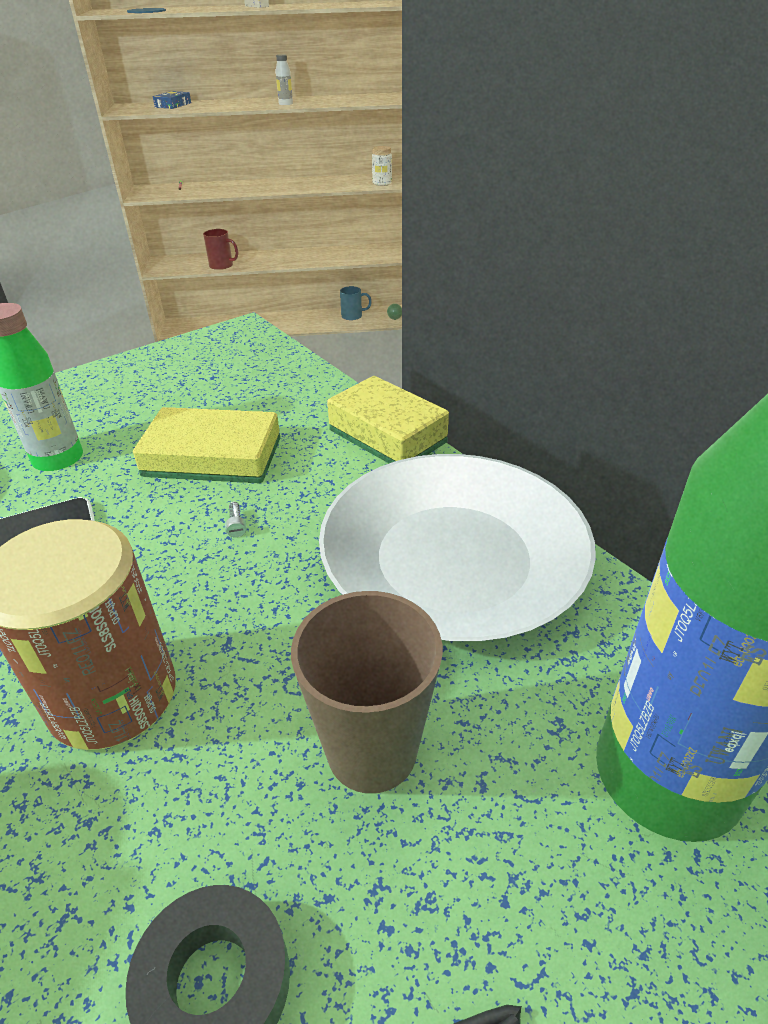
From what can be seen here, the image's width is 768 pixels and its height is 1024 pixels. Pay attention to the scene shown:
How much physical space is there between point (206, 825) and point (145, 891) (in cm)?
3.8

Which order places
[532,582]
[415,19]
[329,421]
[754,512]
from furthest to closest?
[415,19]
[329,421]
[532,582]
[754,512]

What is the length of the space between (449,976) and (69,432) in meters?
0.48

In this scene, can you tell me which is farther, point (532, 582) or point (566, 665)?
point (532, 582)

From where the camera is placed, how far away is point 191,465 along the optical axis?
21.74 inches

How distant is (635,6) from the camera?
547 mm

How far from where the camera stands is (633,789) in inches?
13.09

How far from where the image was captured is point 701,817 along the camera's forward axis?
0.32 m

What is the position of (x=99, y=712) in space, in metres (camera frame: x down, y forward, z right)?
(0.104, 0.355, -0.147)

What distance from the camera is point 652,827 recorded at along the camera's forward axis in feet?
1.11

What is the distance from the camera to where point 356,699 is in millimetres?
381

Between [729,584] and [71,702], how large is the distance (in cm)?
30.5

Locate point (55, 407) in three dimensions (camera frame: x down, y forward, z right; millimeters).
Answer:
(-84, 549, -263)

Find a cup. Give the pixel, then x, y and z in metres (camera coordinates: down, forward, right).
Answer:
[368, 670], at (0.086, 0.370, -0.008)

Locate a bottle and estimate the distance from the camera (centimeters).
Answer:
(34, 395), 53.2 centimeters

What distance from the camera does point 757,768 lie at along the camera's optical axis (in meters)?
0.29

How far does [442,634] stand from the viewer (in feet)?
1.33

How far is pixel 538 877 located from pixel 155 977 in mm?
173

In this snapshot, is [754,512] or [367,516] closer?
[754,512]
